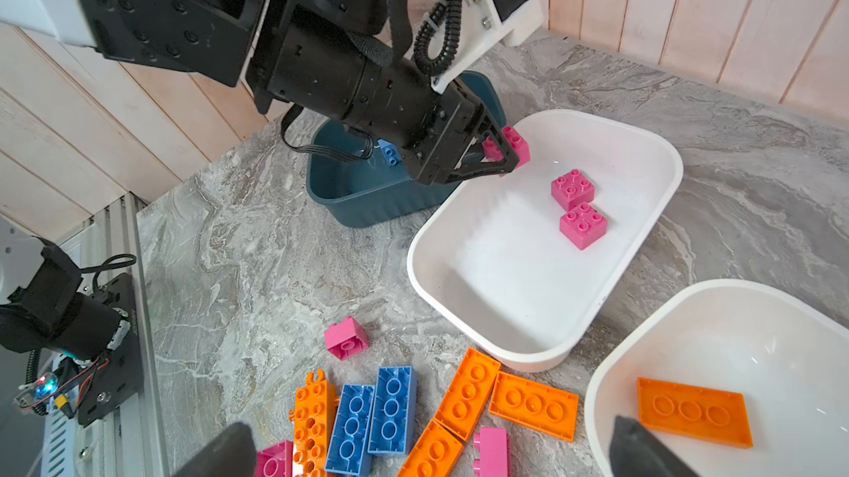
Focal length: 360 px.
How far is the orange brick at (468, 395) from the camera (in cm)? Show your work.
Real span ≈ 3.2 cm
Endpoints: (450, 386), (485, 404)
Span in pixels = √((485 - 450)² + (404 - 386)²) = 39 px
Distance = focal length · real span / span in pixels = 360 · 3.2 / 39 = 29.5 cm
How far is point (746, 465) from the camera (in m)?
0.240
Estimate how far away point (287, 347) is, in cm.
39.2
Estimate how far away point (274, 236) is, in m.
0.497
